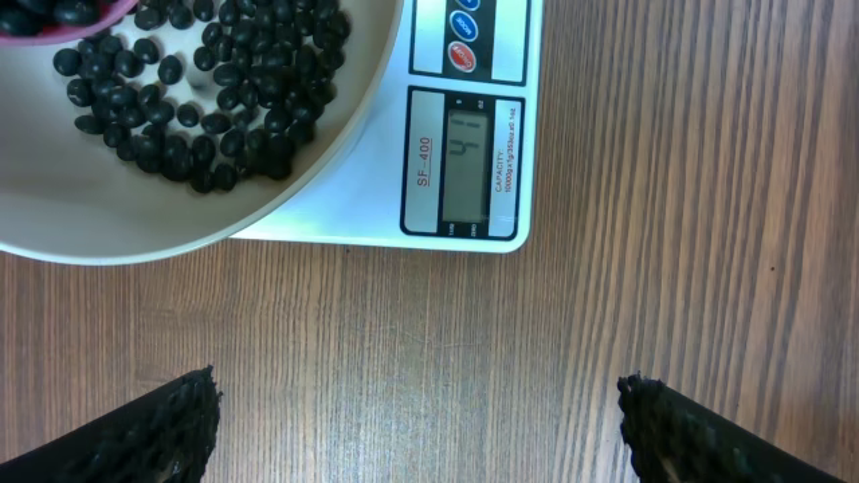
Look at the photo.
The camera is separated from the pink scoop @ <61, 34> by 16.9cm.
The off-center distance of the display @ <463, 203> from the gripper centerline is 1.6cm to the right.
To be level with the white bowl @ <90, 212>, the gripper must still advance 6.9cm.
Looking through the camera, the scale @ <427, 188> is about 20.0cm away.
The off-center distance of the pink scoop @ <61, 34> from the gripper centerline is 14.4cm to the left.
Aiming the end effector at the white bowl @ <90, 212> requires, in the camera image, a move up.
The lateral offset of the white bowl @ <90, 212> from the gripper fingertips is 11.8cm to the left.
